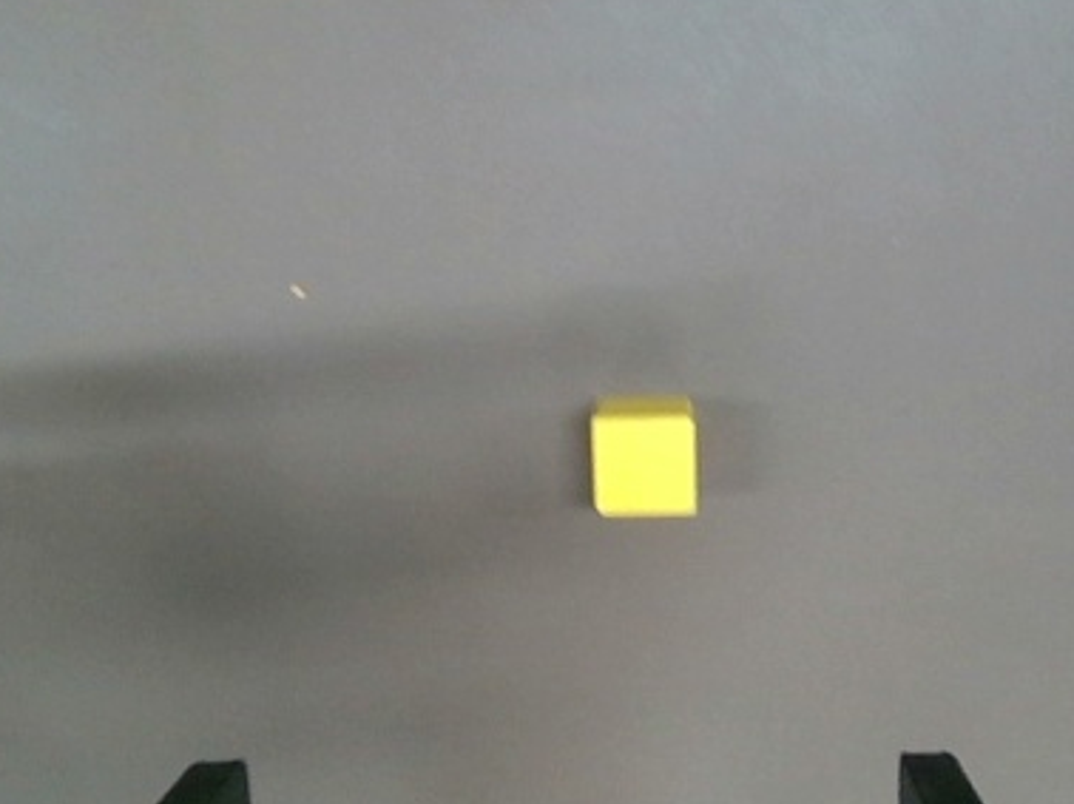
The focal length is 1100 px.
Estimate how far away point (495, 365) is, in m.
0.586
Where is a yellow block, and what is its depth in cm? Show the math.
Position in the image: (646, 436)
Edge pixels: (644, 399), (644, 515)
Span in the image = 515 - 399 = 116 px
Physical span: about 5.9 cm
Distance = focal length * physical span / span in the image = 1100 * 5.9 / 116 = 55.9 cm
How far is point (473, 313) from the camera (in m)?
0.581
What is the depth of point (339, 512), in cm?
60.3
